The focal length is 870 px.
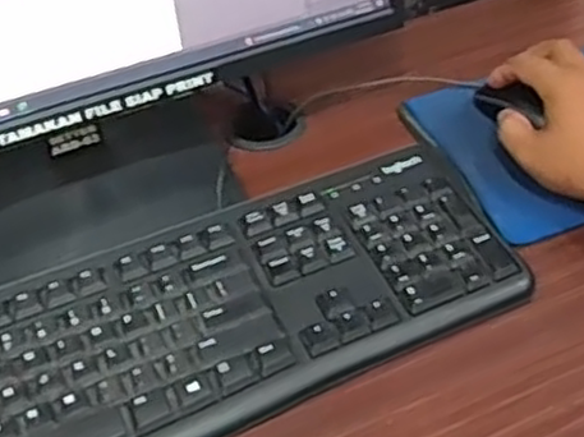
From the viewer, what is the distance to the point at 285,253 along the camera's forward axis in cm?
54.9

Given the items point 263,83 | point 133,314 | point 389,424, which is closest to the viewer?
point 389,424

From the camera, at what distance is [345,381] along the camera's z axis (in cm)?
49.7

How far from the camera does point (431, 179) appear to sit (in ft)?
1.923

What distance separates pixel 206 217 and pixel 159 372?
0.116 metres

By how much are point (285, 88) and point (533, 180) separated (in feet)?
0.707

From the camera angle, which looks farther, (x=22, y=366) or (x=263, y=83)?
(x=263, y=83)

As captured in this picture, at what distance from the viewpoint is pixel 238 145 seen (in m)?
0.667

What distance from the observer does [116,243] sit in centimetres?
57.7

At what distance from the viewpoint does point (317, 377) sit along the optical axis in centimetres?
49.2

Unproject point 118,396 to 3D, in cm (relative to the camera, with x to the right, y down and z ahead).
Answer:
(-9.3, 9.5, 48.7)

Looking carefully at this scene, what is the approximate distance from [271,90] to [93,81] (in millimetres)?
170

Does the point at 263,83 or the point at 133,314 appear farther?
the point at 263,83

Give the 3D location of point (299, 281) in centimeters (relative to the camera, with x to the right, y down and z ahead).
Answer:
(0.5, 3.7, 53.2)

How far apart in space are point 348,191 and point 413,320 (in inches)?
4.49

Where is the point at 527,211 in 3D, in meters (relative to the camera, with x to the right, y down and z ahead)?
(0.159, -0.005, 0.582)

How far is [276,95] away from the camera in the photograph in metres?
0.693

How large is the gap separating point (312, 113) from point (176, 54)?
0.505 feet

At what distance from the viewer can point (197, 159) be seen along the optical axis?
622 millimetres

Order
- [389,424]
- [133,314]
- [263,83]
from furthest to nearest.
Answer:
1. [263,83]
2. [133,314]
3. [389,424]

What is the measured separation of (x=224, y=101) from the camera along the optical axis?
0.710m

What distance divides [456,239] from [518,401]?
0.354 ft
